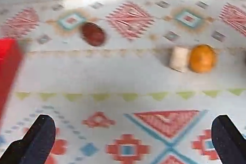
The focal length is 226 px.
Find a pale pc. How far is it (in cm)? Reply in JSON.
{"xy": [179, 58], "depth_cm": 24.3}
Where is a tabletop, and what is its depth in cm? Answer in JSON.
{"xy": [135, 73], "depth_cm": 26.0}
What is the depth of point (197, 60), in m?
0.236
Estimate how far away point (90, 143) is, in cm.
19.4
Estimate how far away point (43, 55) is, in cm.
28.3
